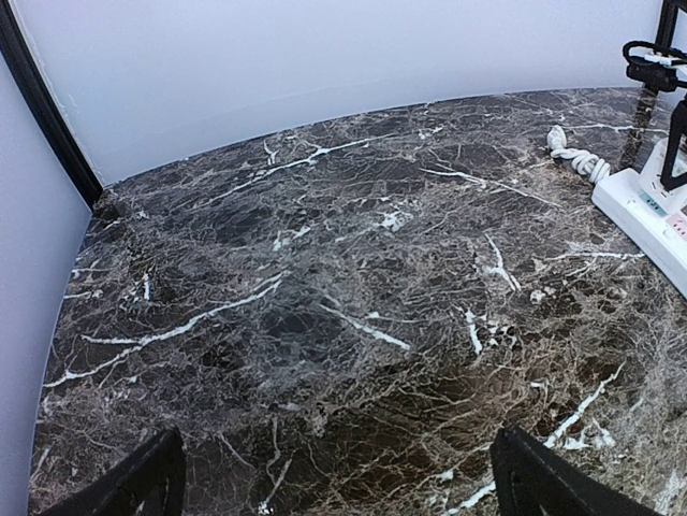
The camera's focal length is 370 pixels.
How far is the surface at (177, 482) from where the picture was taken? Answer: 84 millimeters
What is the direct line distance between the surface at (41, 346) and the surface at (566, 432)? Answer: 553 millimeters
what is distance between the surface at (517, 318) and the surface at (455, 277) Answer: 66 millimeters
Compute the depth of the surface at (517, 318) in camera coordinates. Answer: 275 millimeters
